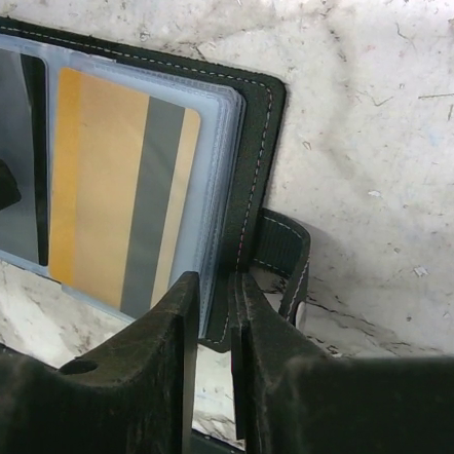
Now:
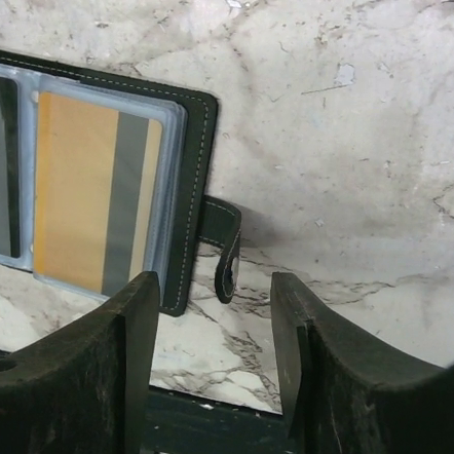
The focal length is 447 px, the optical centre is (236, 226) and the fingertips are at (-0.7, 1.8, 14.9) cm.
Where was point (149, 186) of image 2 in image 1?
[182, 189]
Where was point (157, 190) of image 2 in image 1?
[194, 195]
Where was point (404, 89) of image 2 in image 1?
out of view
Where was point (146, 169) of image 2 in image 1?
[179, 168]
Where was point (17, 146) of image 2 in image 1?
[46, 135]
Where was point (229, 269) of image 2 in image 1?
[295, 310]
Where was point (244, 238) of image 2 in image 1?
[315, 276]
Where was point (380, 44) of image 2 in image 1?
out of view
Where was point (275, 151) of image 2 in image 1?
[371, 172]
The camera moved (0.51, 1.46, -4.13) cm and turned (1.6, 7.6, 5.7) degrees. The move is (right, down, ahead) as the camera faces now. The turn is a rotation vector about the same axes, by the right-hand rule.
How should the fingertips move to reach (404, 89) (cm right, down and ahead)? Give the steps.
In image 1: out of view, so can't triangulate
Depth by eye: about 16.1 cm
Right of the camera = (x - centre x) * depth / focal length = (404 - 236) * 16.1 / 447 = 6.1 cm
Down from the camera = (y - centre y) * depth / focal length = (89 - 226) * 16.1 / 447 = -4.9 cm
Offset = (right, down, depth) - fingertips = (6.1, -4.9, 16.1) - (-0.7, 1.8, 14.9) = (6.8, -6.7, 1.2) cm
Between the fingers? no
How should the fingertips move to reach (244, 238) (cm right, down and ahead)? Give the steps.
In image 1: (315, 276)
Lens distortion: small
With the camera's turn undone = (315, 276) rotated by (-1.6, -7.6, -5.7) degrees = (260, 283)
Parallax in y = 283 - 238 = 45 px
Pixels from centre = 283 - 226 = 57 px
Depth = (focal length * move down - pixels from centre * move ahead) / parallax = (447 * 1.46 - 57 * (-4.13)) / 45 = (652.62 - (-235.41)) / 45 = 888.03 / 45 = 19.7 cm
Right of the camera = (x - centre x) * depth / focal length = (244 - 236) * 19.7 / 447 = 0.4 cm
Down from the camera = (y - centre y) * depth / focal length = (238 - 226) * 19.7 / 447 = 0.5 cm
Offset = (right, down, depth) - fingertips = (0.4, 0.5, 19.7) - (-0.7, 1.8, 14.9) = (1.1, -1.3, 4.8) cm
Between the fingers? no
